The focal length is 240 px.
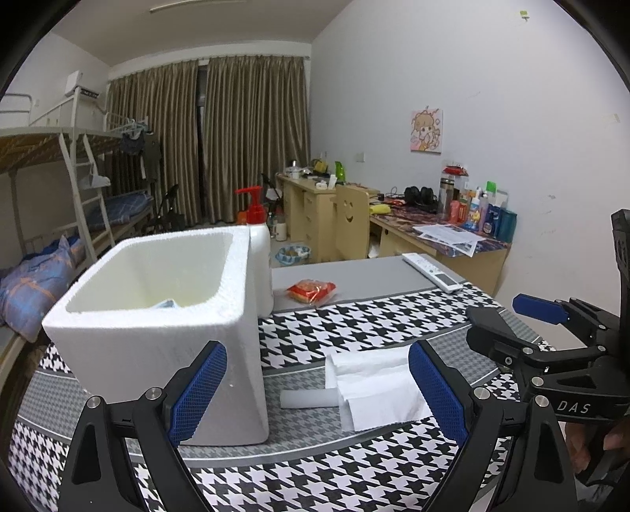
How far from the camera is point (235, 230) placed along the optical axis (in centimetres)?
25.2

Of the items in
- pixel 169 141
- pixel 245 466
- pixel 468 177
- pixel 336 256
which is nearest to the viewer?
pixel 245 466

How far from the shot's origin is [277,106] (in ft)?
9.833

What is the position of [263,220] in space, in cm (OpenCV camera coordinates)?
(-7.5, -7.5, 32.8)

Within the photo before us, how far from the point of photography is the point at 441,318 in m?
0.379

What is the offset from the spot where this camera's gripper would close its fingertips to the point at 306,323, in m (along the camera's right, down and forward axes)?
(-0.016, 0.041, 0.236)

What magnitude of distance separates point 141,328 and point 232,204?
368.3cm

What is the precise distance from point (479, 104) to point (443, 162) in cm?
45.5

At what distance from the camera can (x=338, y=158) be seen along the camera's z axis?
100.49 inches

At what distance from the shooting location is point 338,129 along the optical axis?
7.892 feet

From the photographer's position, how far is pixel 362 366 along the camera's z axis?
0.260 meters

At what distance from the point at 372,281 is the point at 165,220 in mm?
2982

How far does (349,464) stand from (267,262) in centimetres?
27.5

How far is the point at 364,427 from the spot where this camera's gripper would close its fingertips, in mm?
131

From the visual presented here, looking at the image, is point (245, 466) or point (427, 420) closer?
point (245, 466)

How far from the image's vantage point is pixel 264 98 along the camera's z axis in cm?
287.1

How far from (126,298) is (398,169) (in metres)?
1.817

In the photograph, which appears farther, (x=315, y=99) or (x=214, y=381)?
(x=315, y=99)

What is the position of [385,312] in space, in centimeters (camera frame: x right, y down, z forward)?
(11.7, 6.5, 39.7)

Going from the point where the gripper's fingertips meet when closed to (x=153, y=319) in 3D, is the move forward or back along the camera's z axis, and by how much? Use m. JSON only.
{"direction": "back", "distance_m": 0.019}

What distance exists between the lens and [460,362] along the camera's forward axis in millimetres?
286

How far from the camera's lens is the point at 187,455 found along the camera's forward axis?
0.533 feet

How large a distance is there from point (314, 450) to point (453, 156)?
1466 millimetres

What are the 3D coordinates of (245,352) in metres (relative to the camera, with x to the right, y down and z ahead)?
(-0.041, 0.045, 0.132)

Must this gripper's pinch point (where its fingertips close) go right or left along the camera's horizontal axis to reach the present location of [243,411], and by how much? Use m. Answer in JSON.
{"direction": "left", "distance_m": 0.055}

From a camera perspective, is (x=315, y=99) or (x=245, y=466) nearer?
(x=245, y=466)

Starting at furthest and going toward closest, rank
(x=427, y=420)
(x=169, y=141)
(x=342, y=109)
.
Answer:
1. (x=169, y=141)
2. (x=342, y=109)
3. (x=427, y=420)
